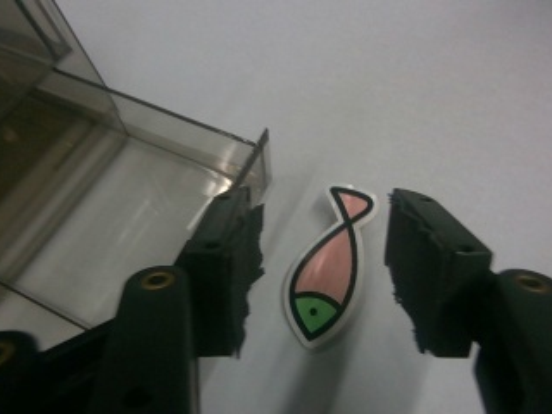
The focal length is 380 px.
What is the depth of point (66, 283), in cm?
13.4
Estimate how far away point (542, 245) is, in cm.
13.5
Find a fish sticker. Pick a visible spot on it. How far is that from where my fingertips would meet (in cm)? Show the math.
Where the fingertips would meet: at (318, 232), depth: about 11.4 cm
Fish sticker: at (323, 285), depth: about 12.6 cm
Forward = object depth - fingertip depth = 12.6 - 11.4 = 1.2 cm
Right of the fingertips: about 0.3 cm
Down from the fingertips: about 1.9 cm
Straight-line distance = sqrt(forward^2 + right^2 + down^2) = sqrt(1.2^2 + 0.3^2 + 1.9^2) = 2.3 cm
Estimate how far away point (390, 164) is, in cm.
15.4
